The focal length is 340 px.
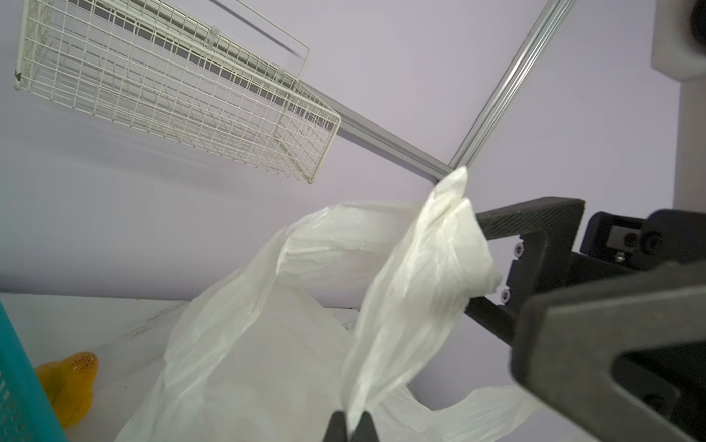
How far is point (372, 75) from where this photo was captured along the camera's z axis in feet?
1.873

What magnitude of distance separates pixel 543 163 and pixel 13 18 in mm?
777

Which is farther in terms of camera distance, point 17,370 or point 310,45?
point 310,45

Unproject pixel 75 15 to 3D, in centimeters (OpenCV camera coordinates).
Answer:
(-28.3, -19.5, 35.7)

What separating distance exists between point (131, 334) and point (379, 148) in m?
0.499

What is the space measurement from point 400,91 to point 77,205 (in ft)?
1.698

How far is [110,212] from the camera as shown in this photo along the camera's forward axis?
483mm

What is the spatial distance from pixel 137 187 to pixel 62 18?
0.197 metres

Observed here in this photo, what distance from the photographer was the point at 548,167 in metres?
0.653

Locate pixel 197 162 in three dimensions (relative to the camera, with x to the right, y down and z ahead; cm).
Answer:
(-23.0, -8.0, 51.0)

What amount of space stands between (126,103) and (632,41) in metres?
0.786

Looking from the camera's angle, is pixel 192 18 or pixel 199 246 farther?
pixel 199 246

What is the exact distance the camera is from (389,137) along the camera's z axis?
2.058ft

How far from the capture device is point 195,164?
51.0 cm

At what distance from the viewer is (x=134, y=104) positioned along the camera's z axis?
1.398ft

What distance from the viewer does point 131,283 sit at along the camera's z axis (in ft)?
1.798

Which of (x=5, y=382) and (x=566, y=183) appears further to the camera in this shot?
(x=566, y=183)

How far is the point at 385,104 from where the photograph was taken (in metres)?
0.611

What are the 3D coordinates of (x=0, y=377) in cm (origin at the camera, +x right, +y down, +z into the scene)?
(-30.2, 12.6, 28.4)

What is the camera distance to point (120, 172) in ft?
1.528

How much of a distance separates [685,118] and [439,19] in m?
0.543

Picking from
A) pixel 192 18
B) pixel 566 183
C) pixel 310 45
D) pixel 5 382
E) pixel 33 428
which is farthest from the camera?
pixel 566 183

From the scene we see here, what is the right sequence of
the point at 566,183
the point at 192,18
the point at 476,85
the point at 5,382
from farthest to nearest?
the point at 476,85 → the point at 566,183 → the point at 192,18 → the point at 5,382
